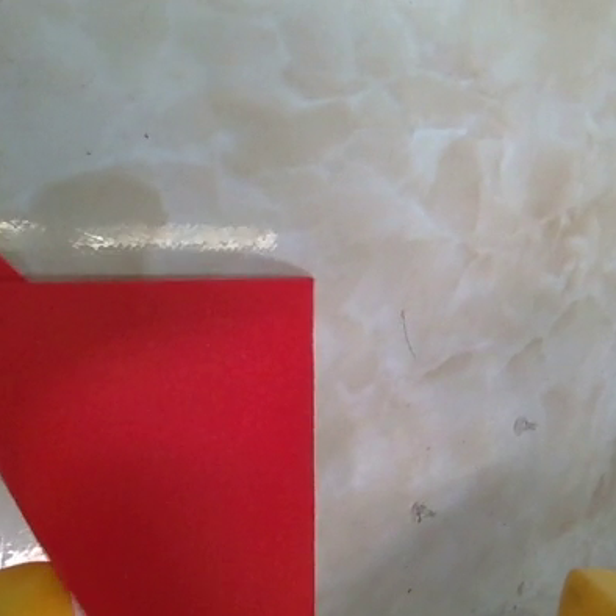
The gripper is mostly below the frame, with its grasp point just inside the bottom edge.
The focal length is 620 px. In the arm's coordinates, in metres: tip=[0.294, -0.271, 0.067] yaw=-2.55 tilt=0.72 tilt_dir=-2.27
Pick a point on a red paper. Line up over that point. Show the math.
Red paper: at (143, 411)
Going straight down, the gripper lands at: (173, 488)
Offset right in the image ≈ -0.005 m
Offset up in the image ≈ 0.018 m
Image right, in the arm's axes = (cos(yaw), sin(yaw)) = (cos(-2.55), sin(-2.55)) = (-0.830, -0.558)
Image up, in the arm's axes = (-sin(yaw), cos(yaw)) = (0.558, -0.830)
Move = offset right × image right + offset up × image up = -0.005 × (-0.830, -0.558) + 0.018 × (0.558, -0.830) = (0.014, -0.012) m
Target = tip + move = (0.294, -0.271) + (0.014, -0.012) = (0.308, -0.283) m
Length of the move = √(0.014² + (-0.012)²) = 0.018 m
Lined up already (within 0.02 m)? 0.018 < 0.02, so yes
